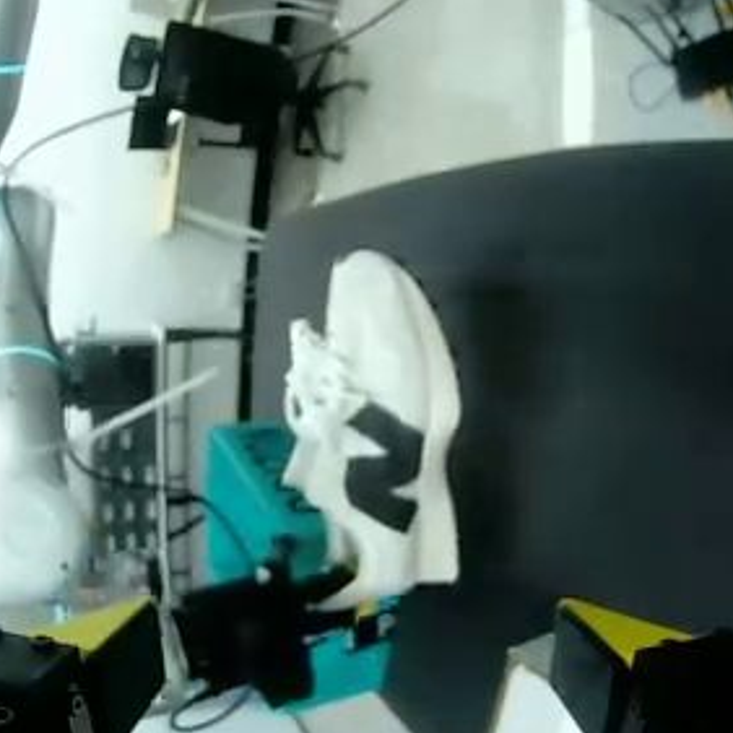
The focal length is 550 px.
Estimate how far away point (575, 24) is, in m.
1.175
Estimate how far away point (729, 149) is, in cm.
28.6
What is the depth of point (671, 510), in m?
0.347
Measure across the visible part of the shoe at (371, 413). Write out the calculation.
Real span ≈ 27.9 cm
Edge pixels: (371, 253), (371, 601)
Span in the image = 601 − 253 = 348 px
